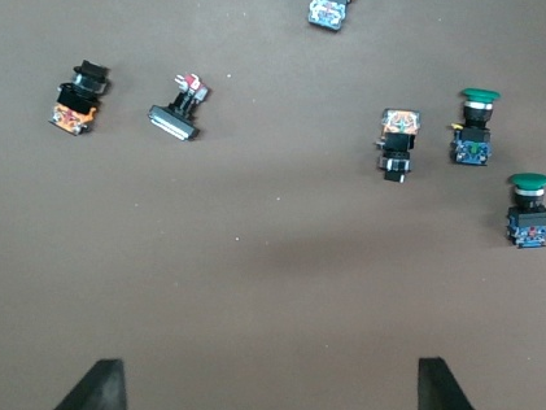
Please report the distance between the lens and the point at (262,134). Report lengths in centimetres. Leave out the unit.
55.6
Please report the distance between the lens and the point at (179,371). Report lengths in centimetres. Leave out the unit.
63.6
Please report the distance between the lens and the point at (227,398). Report lengths in centimetres. Leave out the unit.
64.0
Please report the distance between the lens and the point at (391,56). Report lengths in centimetres. Leave out the unit.
52.4
Please report the distance between the lens and the point at (142,383). Report lengths in centimetres. Leave out the unit.
64.5
Please report the distance between the lens and the point at (158,104). Report lengths in centimetres. Leave out the unit.
55.8
